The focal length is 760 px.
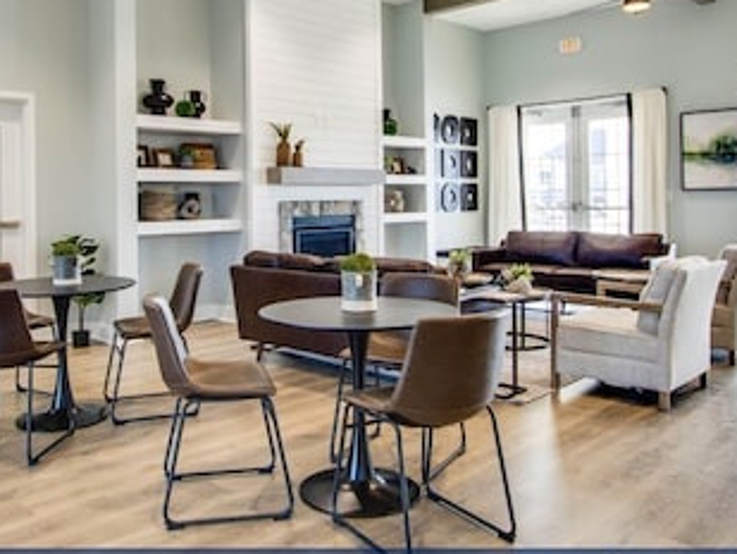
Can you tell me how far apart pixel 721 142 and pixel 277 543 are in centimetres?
805

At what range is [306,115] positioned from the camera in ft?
24.7

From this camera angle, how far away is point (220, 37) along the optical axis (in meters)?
7.19

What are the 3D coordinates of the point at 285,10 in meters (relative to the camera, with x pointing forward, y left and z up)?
(7.27, 0.83, 2.60)

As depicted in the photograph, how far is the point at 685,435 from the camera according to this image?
158 inches

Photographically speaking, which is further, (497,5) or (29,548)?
(497,5)

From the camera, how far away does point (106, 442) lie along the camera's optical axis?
3.75 meters

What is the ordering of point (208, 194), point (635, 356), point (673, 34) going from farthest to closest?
point (673, 34) → point (208, 194) → point (635, 356)

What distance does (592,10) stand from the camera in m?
9.74

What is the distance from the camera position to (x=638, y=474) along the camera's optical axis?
348 cm

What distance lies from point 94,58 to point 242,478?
448 centimetres

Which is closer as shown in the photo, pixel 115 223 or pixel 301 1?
pixel 115 223

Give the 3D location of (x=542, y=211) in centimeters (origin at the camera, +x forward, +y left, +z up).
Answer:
(1059, -233, 91)

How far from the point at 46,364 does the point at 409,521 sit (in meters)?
3.57

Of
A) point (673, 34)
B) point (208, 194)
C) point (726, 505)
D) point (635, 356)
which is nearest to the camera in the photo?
point (726, 505)

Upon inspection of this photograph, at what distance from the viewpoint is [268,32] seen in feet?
23.4

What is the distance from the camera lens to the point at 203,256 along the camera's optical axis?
7.46 m

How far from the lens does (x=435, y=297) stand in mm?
3722

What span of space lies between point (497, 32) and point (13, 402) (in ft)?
27.8

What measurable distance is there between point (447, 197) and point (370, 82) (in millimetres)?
2541

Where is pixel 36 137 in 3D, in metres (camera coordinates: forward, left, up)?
(6.03, 2.76, 1.16)

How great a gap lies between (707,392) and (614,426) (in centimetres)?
103

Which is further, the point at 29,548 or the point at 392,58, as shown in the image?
the point at 392,58
